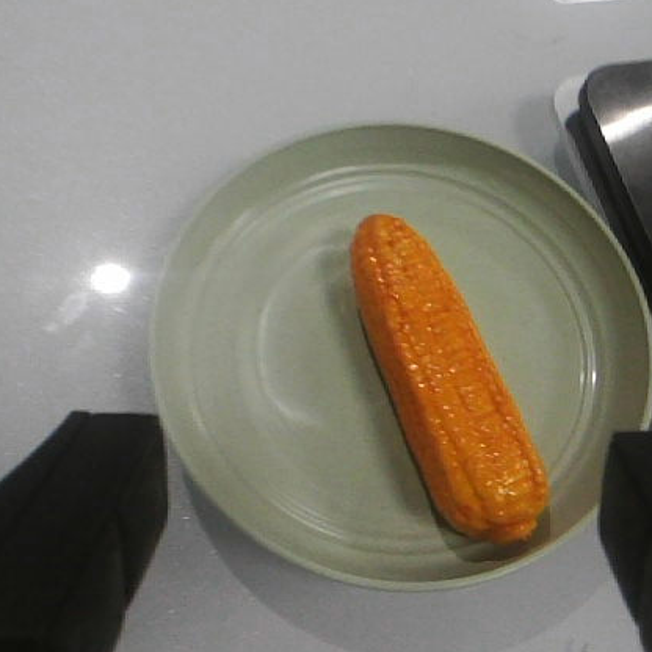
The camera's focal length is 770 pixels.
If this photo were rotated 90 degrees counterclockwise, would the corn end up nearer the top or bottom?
Top.

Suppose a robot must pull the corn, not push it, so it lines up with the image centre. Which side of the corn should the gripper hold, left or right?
Left.

